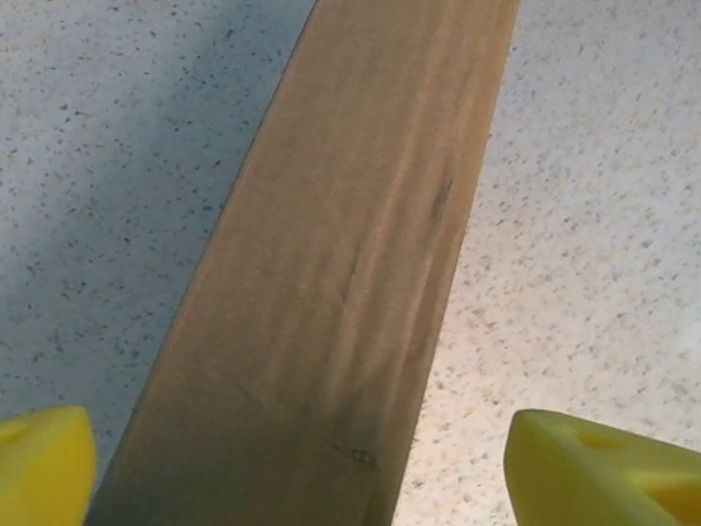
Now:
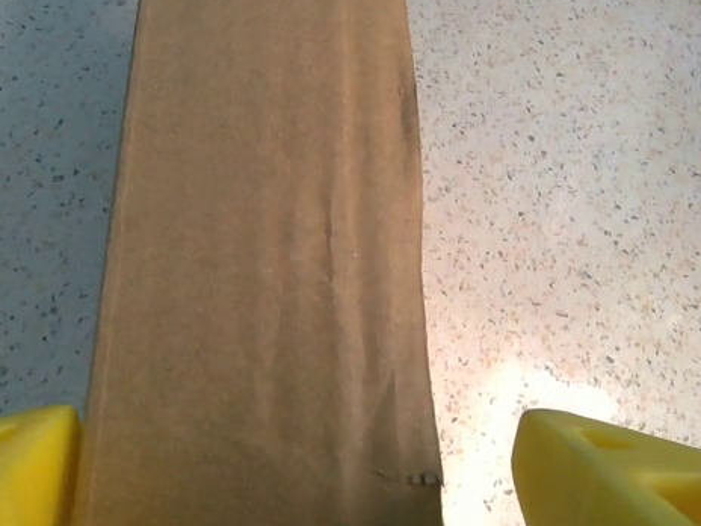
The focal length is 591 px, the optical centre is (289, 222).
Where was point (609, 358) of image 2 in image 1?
hidden
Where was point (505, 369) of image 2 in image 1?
hidden
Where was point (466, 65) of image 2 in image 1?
[589, 166]
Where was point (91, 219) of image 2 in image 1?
hidden
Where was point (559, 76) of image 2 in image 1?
[687, 189]
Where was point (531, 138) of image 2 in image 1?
[644, 244]
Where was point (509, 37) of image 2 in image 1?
[640, 144]
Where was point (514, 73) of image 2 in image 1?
[638, 179]
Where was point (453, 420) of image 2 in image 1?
hidden
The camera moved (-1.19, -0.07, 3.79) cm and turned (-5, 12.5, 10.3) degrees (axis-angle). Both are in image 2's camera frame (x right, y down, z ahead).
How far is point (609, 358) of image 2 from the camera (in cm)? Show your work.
Same point in image 1: hidden, so can't triangulate
Depth ~ 27.5 cm
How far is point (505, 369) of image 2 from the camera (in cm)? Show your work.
Same point in image 1: hidden, so can't triangulate
Depth ~ 26.4 cm
